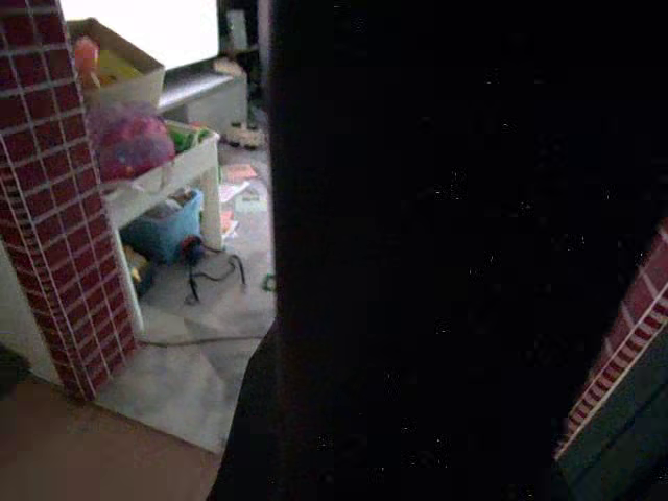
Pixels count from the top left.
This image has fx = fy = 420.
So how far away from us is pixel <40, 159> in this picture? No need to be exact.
It's about 66 centimeters away.
